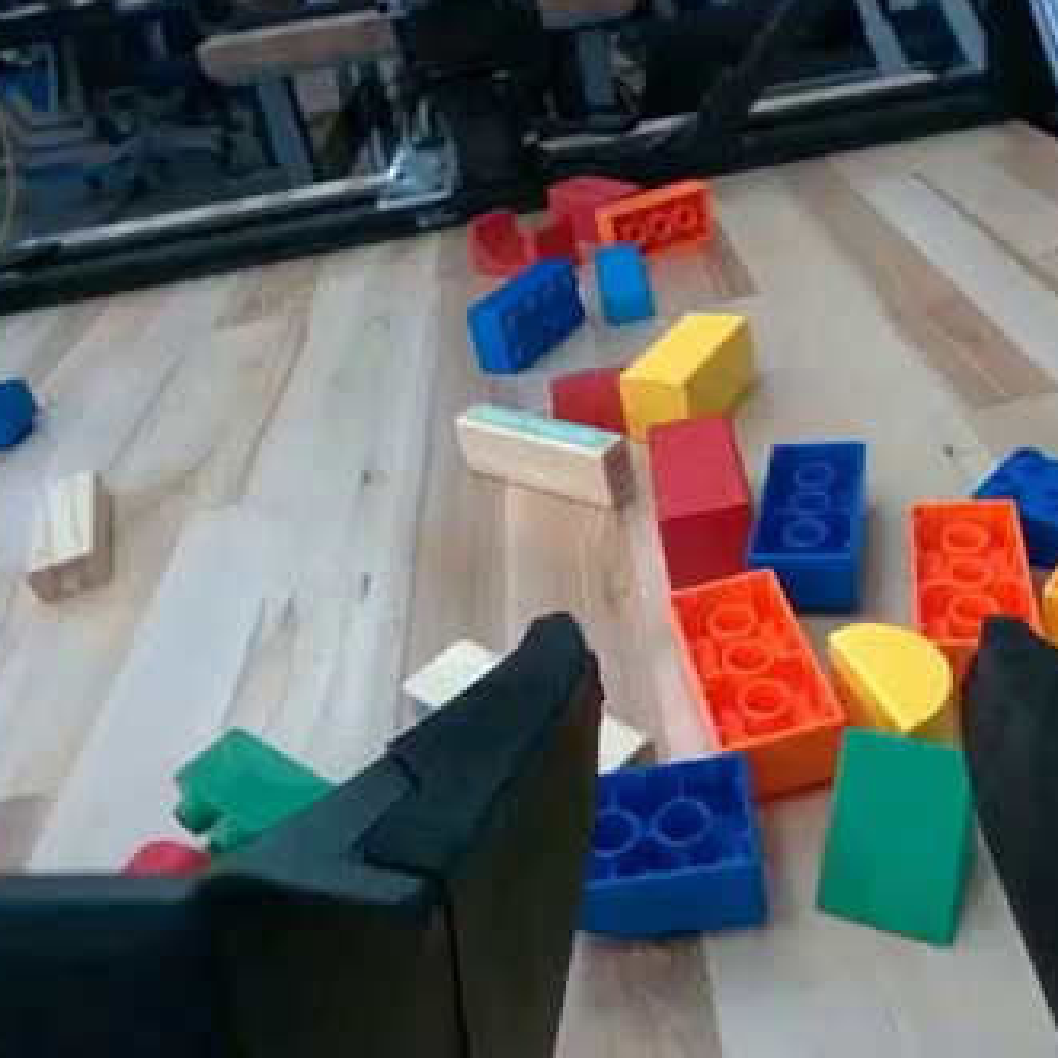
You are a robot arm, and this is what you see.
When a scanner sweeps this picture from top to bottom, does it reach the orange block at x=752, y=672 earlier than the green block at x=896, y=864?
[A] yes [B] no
A
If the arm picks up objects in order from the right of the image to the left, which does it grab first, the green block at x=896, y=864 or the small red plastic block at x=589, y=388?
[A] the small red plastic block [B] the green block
B
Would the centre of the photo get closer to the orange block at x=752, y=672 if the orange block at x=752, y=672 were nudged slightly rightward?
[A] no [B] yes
A
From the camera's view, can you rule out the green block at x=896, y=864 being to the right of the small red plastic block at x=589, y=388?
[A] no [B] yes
A
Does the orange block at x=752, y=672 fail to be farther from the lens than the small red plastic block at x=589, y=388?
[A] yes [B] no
A
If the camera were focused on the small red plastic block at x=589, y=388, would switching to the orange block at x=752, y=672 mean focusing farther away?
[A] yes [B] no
B
